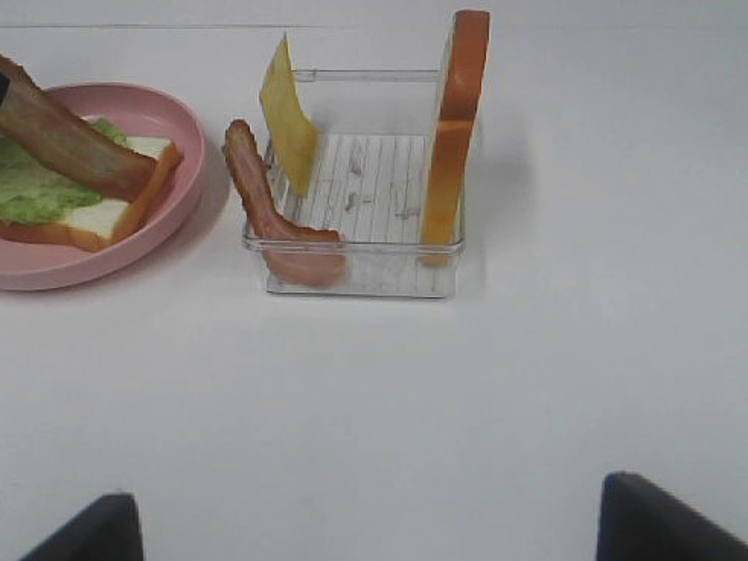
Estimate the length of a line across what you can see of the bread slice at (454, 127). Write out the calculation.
Real span ≈ 2.0 cm
Endpoints: (435, 124), (471, 130)
Apparent span = √((471 - 435)² + (130 - 124)²) = 36 px
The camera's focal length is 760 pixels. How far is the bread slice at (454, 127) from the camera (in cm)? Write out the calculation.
Distance = focal length × real span / apparent span = 760 × 2.0 / 36 = 42.2 cm
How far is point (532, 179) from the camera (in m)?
0.548
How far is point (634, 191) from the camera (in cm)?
53.5
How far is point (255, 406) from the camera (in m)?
0.429
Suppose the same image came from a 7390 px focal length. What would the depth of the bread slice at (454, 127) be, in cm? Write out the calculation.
Distance = focal length × real span / apparent span = 7390 × 2.0 / 36 = 410.6 cm
